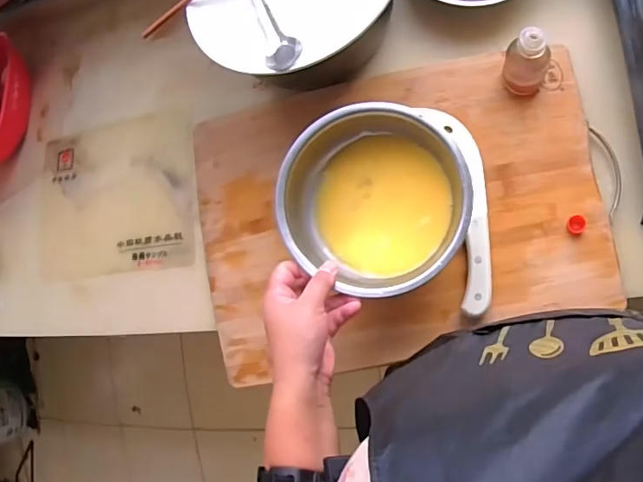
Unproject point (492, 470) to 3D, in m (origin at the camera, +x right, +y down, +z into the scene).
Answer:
(0.068, 0.099, 0.205)

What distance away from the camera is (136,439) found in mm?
1572

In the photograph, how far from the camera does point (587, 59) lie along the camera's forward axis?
57.3 centimetres

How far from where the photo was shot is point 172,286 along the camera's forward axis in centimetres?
69.6

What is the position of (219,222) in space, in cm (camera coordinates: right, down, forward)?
(-13.1, -2.3, 67.0)

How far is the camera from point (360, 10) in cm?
50.1

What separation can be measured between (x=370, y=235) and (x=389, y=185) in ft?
0.181

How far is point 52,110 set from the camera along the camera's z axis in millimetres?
797

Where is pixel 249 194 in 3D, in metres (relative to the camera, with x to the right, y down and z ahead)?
(-0.092, -0.057, 0.664)

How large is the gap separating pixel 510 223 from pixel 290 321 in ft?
0.927

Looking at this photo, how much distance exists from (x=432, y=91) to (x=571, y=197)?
0.684 feet

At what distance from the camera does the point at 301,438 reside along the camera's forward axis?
41.5 centimetres

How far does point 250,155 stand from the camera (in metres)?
0.668

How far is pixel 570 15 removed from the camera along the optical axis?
0.581 metres

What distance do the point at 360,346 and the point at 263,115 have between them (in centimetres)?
31.1

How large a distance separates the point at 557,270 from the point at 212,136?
1.527 ft

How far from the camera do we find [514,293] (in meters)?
0.557
